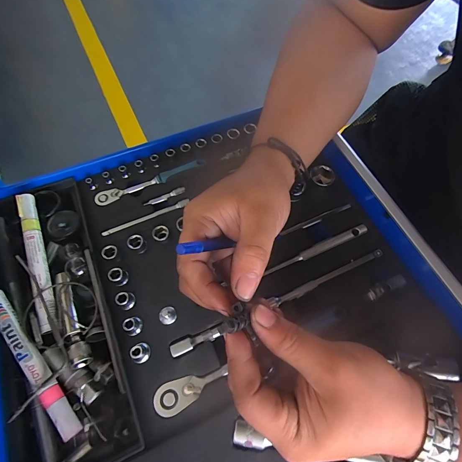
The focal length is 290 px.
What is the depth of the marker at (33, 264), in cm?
27.7
